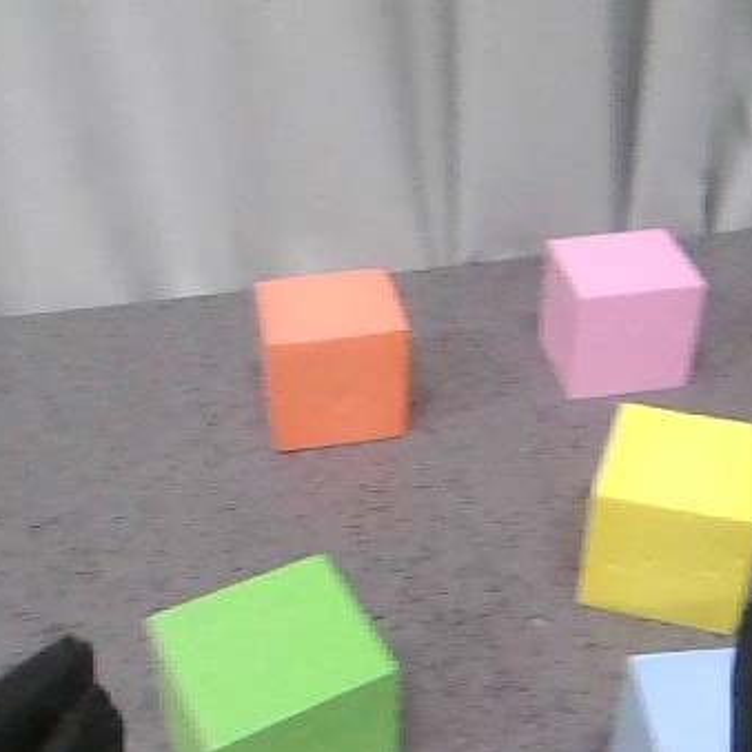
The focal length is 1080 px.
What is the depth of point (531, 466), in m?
0.506
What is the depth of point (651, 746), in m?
0.320
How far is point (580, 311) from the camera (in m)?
0.517
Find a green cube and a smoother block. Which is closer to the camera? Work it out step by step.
Green cube: at (278, 666), depth ≈ 33.2 cm
Smoother block: at (677, 511), depth ≈ 39.5 cm
Comparison: 33.2 < 39.5
Closer: green cube
